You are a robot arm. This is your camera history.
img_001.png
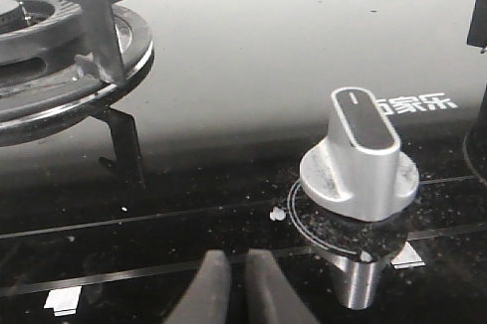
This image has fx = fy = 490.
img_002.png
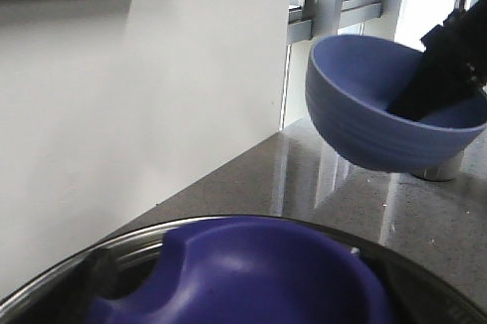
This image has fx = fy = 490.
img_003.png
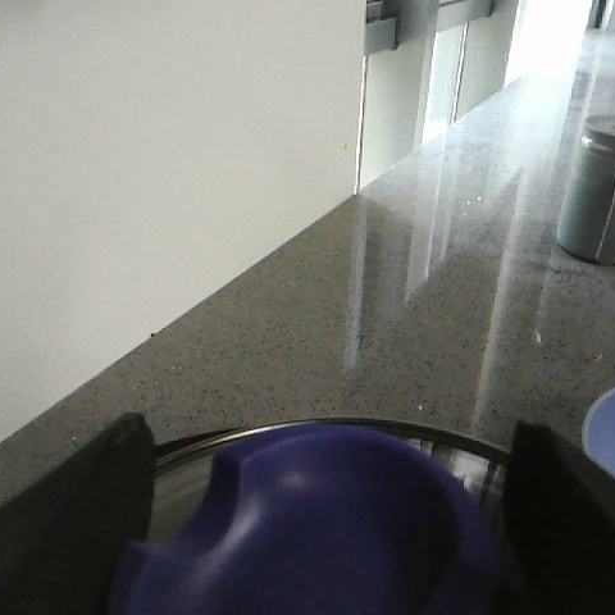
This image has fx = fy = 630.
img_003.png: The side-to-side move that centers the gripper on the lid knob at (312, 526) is 4mm left.
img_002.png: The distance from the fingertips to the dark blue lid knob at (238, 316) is 21mm.
